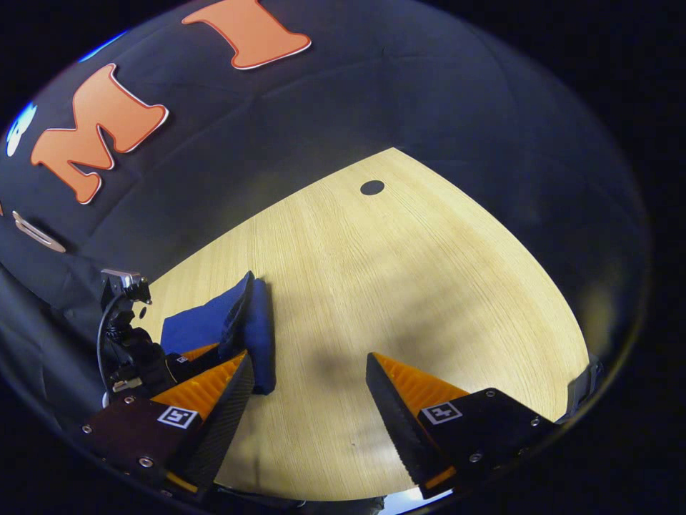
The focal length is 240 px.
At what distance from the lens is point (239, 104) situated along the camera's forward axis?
0.330 m

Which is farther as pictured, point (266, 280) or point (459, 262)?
point (266, 280)

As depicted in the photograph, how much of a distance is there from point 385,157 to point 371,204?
201 mm

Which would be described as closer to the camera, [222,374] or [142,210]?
[222,374]

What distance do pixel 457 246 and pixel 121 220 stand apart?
2.645 ft

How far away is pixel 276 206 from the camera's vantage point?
59.0 centimetres

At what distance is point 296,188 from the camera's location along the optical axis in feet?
1.915

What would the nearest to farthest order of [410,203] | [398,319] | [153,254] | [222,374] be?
[222,374] < [398,319] < [410,203] < [153,254]

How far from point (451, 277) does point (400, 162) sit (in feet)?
1.165

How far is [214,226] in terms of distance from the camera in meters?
0.585

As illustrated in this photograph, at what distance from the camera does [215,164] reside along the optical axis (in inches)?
16.85

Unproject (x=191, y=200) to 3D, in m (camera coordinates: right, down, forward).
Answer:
(-0.384, -0.174, 0.481)

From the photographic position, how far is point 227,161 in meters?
0.438

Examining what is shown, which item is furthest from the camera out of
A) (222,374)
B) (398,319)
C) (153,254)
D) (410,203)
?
(153,254)

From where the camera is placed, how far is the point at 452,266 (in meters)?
0.313

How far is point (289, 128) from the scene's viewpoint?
428mm

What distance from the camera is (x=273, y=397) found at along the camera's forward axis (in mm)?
275

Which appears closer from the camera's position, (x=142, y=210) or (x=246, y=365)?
(x=246, y=365)

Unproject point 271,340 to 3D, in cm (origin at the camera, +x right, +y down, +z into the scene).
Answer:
(-11.0, 15.3, 33.2)

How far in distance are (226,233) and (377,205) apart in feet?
1.490

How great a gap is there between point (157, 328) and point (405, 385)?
72.7 centimetres

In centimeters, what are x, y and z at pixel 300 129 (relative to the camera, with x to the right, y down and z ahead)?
(-8.3, -33.2, 44.1)

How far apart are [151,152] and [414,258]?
0.585 metres
